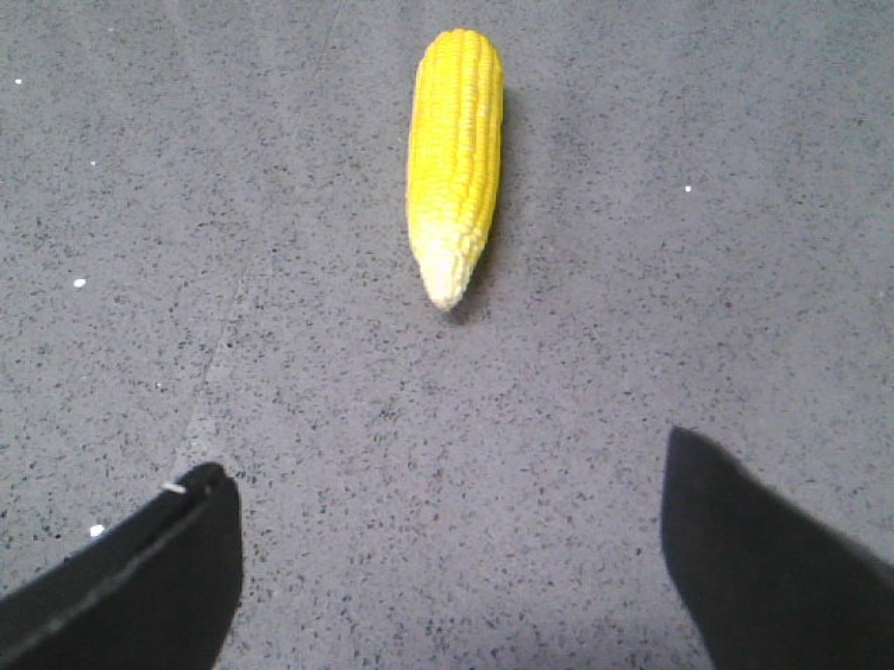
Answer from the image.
The breadth of the corn at (454, 155) is about 4.6 cm.
The image puts the corn at (454, 155) at a depth of 33.3 cm.
